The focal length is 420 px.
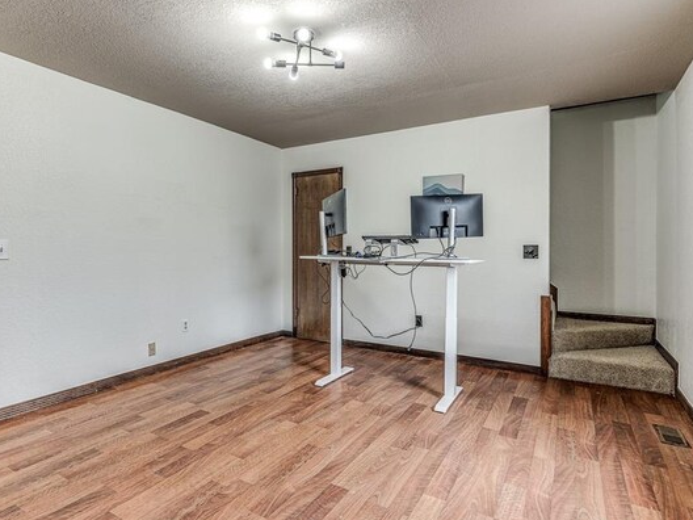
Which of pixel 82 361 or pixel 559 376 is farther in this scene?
pixel 559 376

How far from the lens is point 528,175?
12.7 ft

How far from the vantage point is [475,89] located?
3340mm

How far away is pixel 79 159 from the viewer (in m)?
3.00

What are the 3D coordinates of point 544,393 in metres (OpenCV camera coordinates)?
(1.52, 1.03, 3.30)

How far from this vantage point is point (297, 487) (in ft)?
6.30

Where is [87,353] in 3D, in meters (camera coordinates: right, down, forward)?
(-1.99, 0.72, 3.06)

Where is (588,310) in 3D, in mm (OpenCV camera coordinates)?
(2492, 525, 4449)

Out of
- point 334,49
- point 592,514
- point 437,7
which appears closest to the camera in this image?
point 592,514

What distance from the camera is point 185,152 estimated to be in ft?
12.8

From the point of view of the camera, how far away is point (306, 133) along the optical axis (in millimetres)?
4527

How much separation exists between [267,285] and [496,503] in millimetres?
3587

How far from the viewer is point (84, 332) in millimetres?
3045

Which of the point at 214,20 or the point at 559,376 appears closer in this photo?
the point at 214,20

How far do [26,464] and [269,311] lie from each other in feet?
10.1

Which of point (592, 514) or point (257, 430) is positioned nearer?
point (592, 514)

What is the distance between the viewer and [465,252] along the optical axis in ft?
13.6

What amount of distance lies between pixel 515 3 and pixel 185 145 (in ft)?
9.70

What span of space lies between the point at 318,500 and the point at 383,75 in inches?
107

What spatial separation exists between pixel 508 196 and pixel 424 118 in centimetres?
108

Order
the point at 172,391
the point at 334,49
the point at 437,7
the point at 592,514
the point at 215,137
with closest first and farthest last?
the point at 592,514 < the point at 437,7 < the point at 334,49 < the point at 172,391 < the point at 215,137

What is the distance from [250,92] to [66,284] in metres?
2.01

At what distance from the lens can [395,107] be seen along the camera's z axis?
12.2ft
